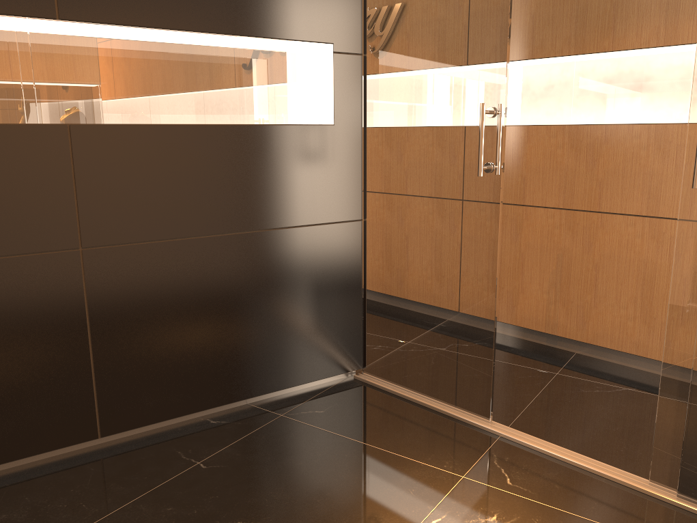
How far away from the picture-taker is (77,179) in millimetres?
2523

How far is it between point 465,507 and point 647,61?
257 cm

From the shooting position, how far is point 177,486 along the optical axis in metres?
2.47

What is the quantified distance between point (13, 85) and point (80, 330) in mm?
1035

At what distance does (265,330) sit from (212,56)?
53.7 inches

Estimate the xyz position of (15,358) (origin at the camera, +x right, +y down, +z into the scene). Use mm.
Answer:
(-1379, 400, 2507)

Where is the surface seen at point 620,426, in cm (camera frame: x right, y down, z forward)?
(133, 81, 296)

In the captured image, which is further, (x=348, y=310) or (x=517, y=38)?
(x=517, y=38)

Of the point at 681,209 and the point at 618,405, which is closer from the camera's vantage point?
the point at 681,209

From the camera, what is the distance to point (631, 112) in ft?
11.2

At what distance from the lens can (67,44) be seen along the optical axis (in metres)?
2.42

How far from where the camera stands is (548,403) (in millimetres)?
3204

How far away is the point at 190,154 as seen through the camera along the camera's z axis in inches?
109

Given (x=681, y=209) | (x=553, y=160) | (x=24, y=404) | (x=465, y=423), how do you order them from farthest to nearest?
(x=553, y=160) → (x=465, y=423) → (x=24, y=404) → (x=681, y=209)

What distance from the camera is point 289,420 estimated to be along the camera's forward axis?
3038 mm

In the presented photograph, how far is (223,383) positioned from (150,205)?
97 cm

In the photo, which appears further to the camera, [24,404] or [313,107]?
[313,107]

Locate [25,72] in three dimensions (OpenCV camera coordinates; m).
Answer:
(-1.26, -0.73, 2.36)

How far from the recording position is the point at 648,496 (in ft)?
7.83

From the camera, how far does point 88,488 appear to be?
2.46 meters

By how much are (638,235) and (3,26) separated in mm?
3296

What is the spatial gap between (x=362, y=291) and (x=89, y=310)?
1.46 meters

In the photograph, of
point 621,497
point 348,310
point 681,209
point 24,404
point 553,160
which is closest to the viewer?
point 681,209
